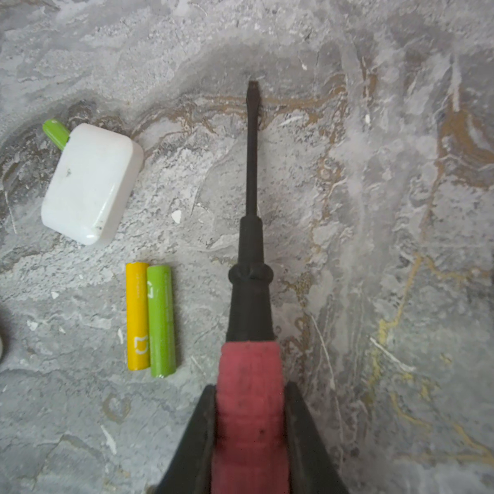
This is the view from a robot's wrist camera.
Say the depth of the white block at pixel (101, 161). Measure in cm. 13.4 centimeters
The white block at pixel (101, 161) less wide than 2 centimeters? no
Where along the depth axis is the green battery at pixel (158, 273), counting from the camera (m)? 0.120 meters
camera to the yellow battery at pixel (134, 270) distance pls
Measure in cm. 12.2 centimeters
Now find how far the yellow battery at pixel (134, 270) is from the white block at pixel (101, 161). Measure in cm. 5.4 centimeters
